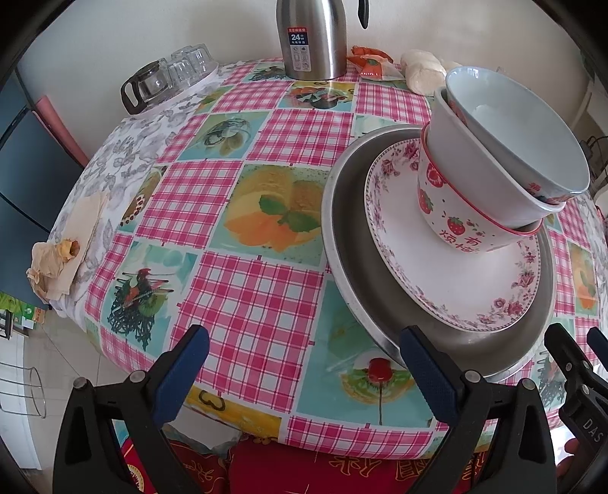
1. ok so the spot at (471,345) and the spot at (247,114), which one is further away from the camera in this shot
Looking at the spot at (471,345) and the spot at (247,114), the one further back is the spot at (247,114).
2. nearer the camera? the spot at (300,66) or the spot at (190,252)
Weighing the spot at (300,66) against the spot at (190,252) for camera distance, the nearer is the spot at (190,252).
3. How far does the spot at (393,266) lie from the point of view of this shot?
Along the camera's viewing axis, the spot at (393,266) is 14.5 centimetres out.
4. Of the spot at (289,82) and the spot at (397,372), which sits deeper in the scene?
In this photo, of the spot at (289,82) and the spot at (397,372), the more distant one is the spot at (289,82).
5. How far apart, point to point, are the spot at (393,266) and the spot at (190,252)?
In the real scene, the spot at (393,266) and the spot at (190,252) are separated by 19.5 centimetres, point to point.
